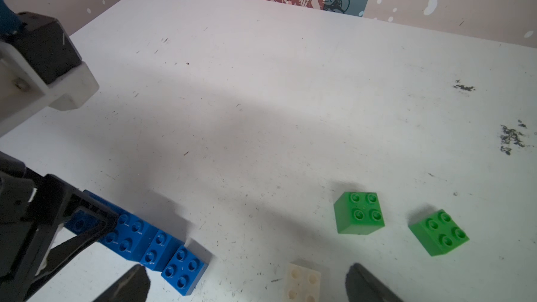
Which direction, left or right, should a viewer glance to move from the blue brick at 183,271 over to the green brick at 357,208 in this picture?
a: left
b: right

b

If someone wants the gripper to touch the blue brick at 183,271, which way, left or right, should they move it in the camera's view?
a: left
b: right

a

